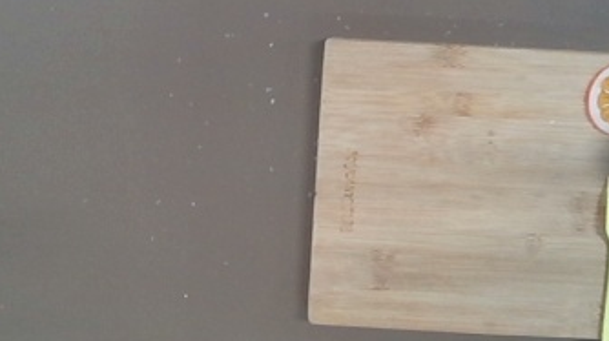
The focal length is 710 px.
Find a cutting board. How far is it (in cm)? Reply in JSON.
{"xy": [464, 161], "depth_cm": 55.6}
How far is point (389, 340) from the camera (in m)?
0.604
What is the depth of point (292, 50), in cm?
55.8
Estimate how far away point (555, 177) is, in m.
0.557
